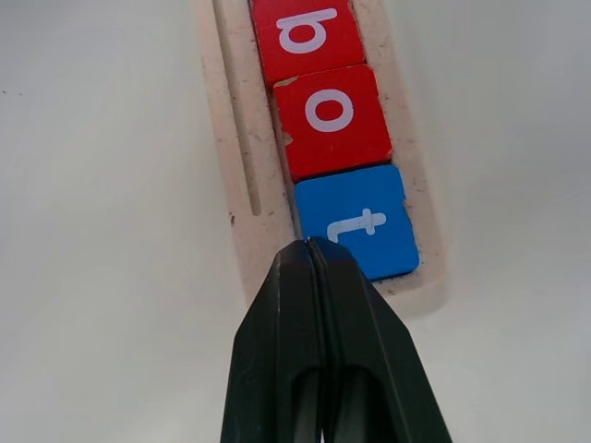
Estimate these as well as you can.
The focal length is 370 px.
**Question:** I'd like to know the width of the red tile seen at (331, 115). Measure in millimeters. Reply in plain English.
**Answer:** The width of the red tile seen at (331, 115) is 29 mm.

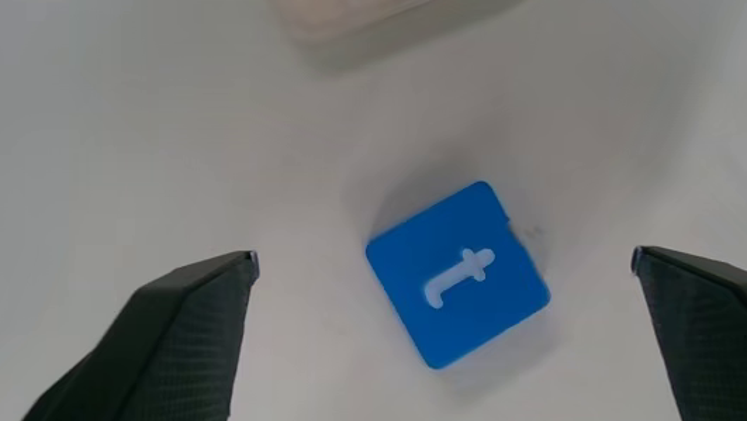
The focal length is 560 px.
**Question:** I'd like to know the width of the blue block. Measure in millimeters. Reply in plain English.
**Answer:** The width of the blue block is 32 mm.

